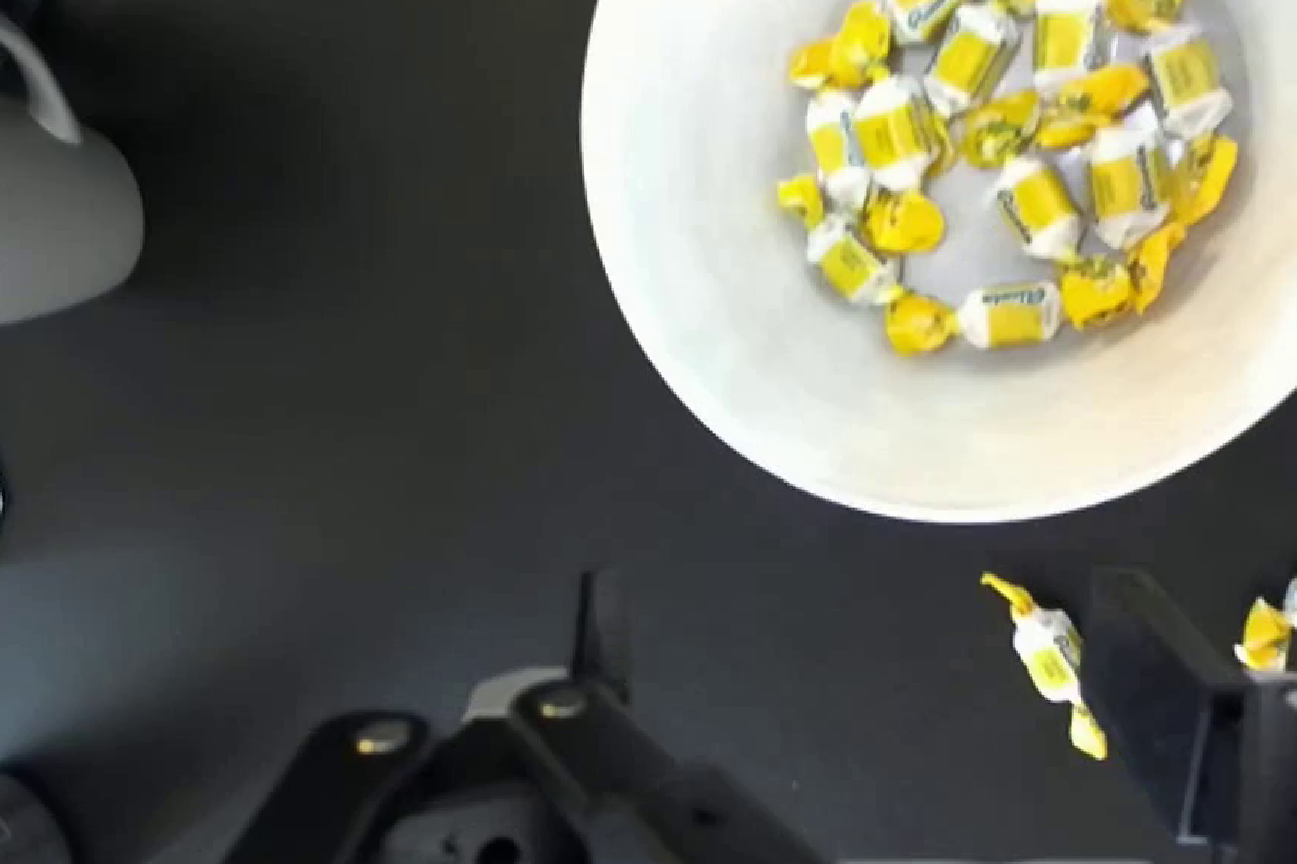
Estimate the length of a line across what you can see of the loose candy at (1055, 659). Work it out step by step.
Actual size ≈ 5.3 cm
Edges: (1018, 585), (1105, 759)
Apparent size = √((1105 − 1018)² + (759 − 585)²) = 195 px
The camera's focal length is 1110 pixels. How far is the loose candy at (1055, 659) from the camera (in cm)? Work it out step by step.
Distance from the camera = focal length × actual size / apparent size = 1110 × 5.3 / 195 = 30.2 cm
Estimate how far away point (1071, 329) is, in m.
0.270
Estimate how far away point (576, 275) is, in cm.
34.4
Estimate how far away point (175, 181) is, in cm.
40.6
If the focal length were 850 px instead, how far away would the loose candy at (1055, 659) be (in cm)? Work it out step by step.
Distance from the camera = focal length × actual size / apparent size = 850 × 5.3 / 195 = 23.1 cm
